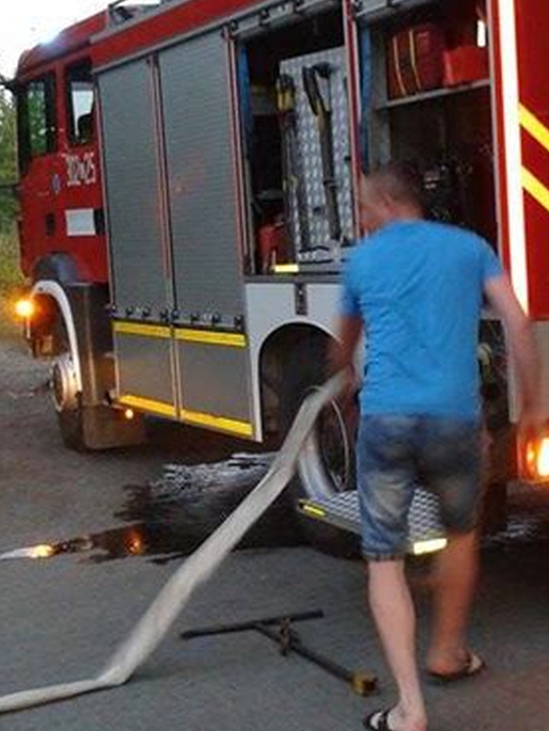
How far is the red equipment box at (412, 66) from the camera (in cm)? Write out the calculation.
Endpoints: (416, 24), (416, 97)
Real size ~ 29.9 cm
Apparent size = 97 - 24 = 73 px
Focal length ~ 1540 px
Depth = focal length * real size / apparent size = 1540 * 29.9 / 73 = 630.8 cm
